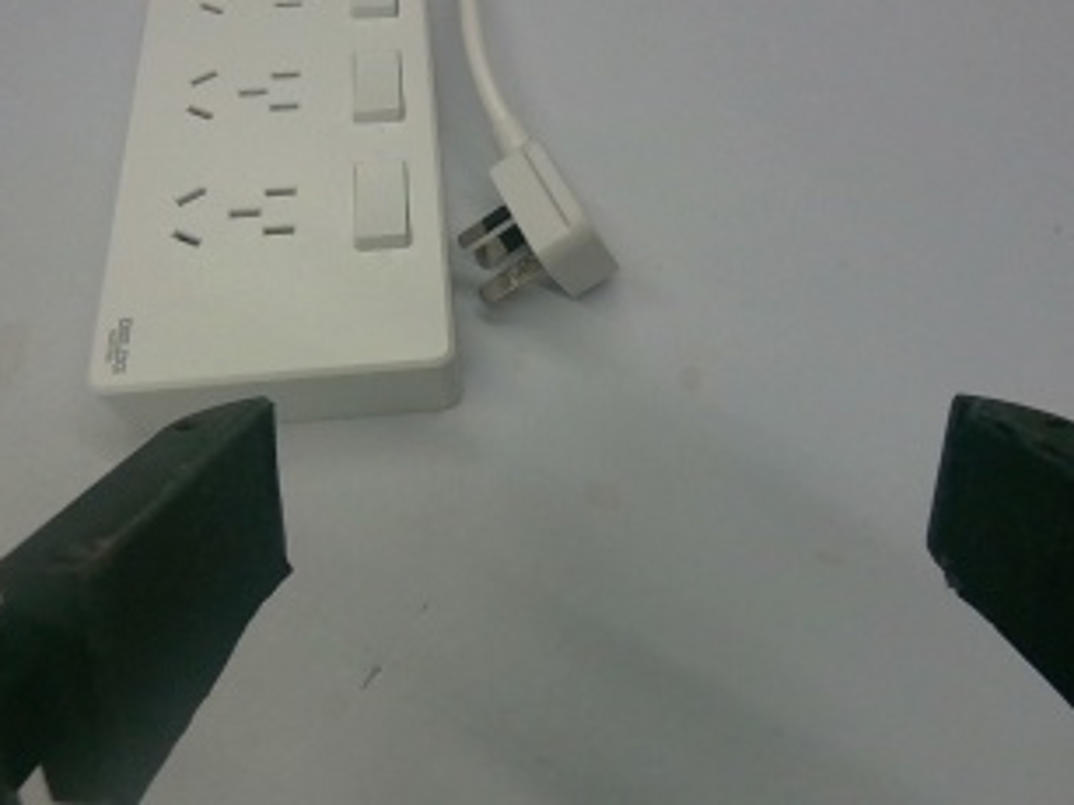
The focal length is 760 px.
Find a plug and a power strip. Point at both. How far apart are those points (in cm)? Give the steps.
Plug: at (533, 236), depth ~ 19.2 cm
Power strip: at (274, 285), depth ~ 19.0 cm
Difference in the image plane ~ 6.6 cm
Depth difference = 19.2 - 19.0 = 0.2 cm
Total distance = sqrt(difference in the image plane**2 + depth difference**2) = sqrt(6.6**2 + 0.2**2) = 6.6 cm
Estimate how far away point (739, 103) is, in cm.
25.9
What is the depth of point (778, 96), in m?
0.26
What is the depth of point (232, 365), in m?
0.18
